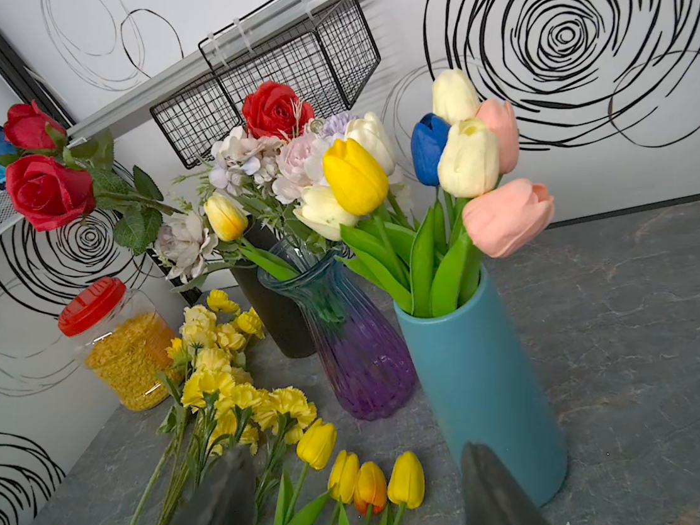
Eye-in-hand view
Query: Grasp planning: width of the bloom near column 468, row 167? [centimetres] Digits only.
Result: 3.1
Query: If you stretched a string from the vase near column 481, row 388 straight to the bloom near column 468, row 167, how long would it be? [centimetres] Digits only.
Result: 15.7
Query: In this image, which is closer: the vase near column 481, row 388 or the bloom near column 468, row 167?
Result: bloom
